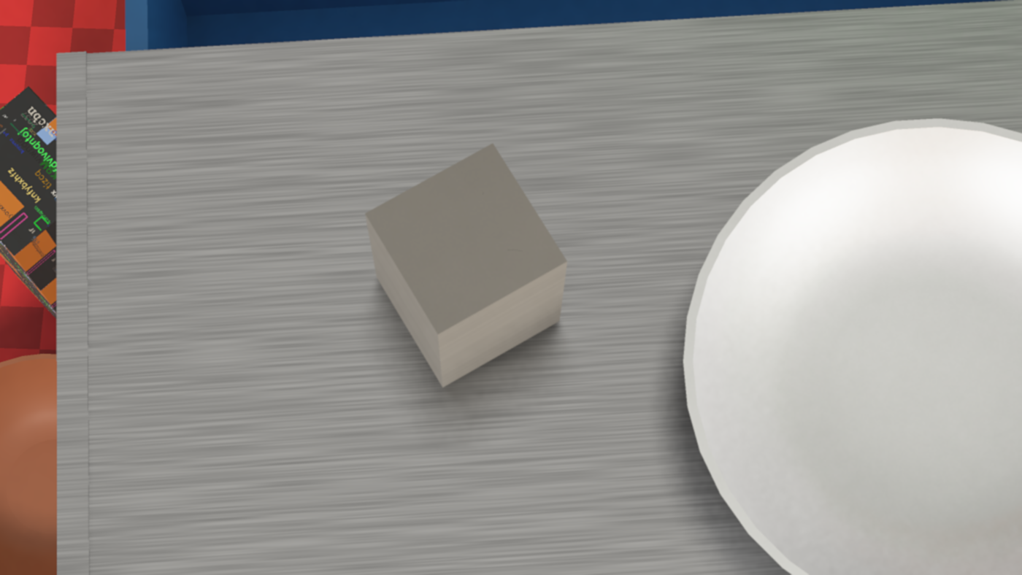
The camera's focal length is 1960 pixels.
**Question:** So how far away from us is the block at (467, 264) in this picture, in millimetres? Leave out the unit.
**Answer:** 576

**Question:** Estimate the true distance between point (96, 16) and point (401, 163). Answer in millimetres. Leave out the unit.
**Answer:** 700

**Question:** At what distance from the camera does point (4, 562) appear, in millimetres? Leave out the unit.
**Answer:** 1174

**Question:** I need the actual distance from point (352, 66) to the block at (467, 264), not the on-screen one. Answer in millimetres. Leave out the unit.
**Answer:** 118

**Question:** depth of point (96, 16)
Answer in millimetres. Leave out the unit.
**Answer:** 1297

